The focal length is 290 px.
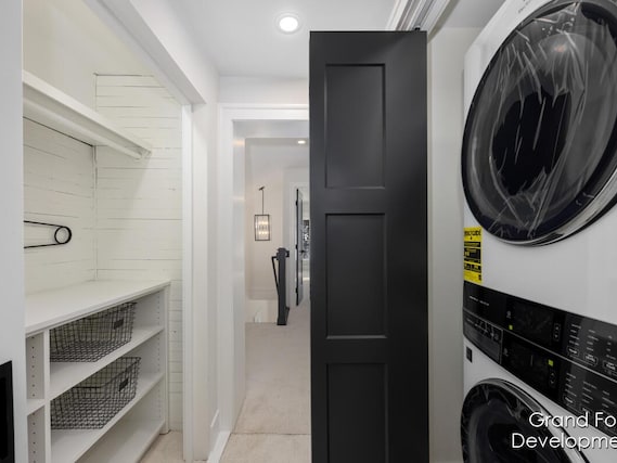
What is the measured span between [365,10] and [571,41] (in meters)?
1.14

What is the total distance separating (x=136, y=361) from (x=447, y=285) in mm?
1858

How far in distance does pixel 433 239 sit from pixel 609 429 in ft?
2.28

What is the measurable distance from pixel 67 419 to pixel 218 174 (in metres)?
1.61

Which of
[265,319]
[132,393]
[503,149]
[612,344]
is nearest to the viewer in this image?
[612,344]

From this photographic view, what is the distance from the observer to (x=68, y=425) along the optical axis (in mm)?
1489

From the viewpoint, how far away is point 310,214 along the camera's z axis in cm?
116

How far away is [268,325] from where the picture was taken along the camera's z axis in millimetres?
4446

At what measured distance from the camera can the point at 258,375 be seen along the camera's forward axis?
284cm

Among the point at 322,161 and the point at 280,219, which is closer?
the point at 322,161

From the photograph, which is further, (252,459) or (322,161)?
(252,459)

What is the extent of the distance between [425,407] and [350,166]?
3.16ft

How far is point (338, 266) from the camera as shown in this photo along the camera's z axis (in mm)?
1148

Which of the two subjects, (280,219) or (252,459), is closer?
(252,459)

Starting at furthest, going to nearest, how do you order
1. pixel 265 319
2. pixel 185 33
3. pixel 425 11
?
pixel 265 319
pixel 185 33
pixel 425 11

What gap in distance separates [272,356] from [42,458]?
236cm

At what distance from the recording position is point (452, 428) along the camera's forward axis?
1.10 meters

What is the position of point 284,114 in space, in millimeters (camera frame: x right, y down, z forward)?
(-166, -816, 2031)

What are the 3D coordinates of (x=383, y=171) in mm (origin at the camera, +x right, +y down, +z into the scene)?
(290, -231, 1130)

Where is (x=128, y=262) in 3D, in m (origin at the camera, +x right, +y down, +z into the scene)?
(-1.28, 0.23, 2.07)

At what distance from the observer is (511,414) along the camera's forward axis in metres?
0.74

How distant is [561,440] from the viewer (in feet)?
2.00

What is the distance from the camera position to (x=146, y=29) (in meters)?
1.15
